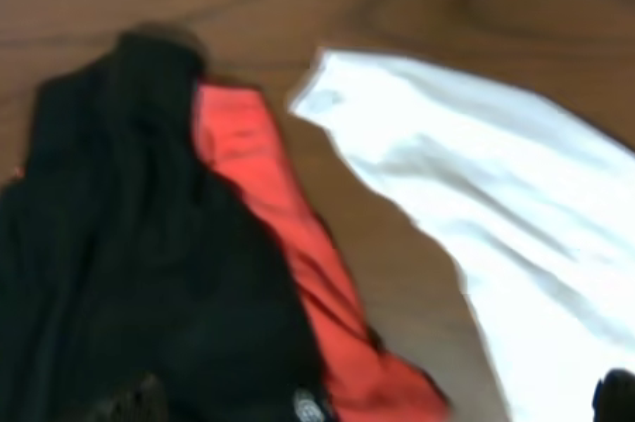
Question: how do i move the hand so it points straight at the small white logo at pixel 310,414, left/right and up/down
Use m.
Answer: left by 0.054 m / down by 0.211 m

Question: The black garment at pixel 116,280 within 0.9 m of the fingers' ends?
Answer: yes

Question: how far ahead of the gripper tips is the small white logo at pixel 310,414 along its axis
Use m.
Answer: 0.185 m

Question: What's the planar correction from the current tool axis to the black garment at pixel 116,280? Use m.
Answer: left by 0.229 m / down by 0.139 m

